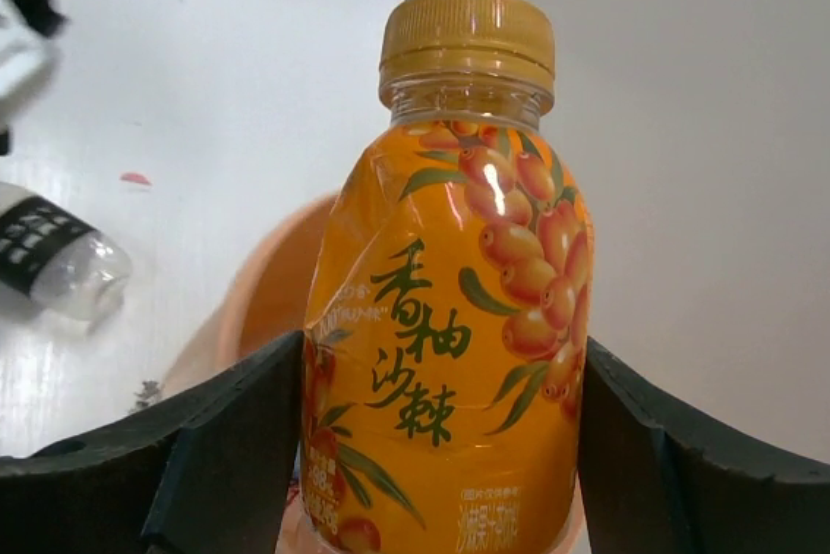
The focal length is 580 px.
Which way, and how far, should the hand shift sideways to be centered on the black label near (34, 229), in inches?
10.7 in to the left
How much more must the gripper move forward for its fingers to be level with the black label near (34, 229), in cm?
17.5 cm
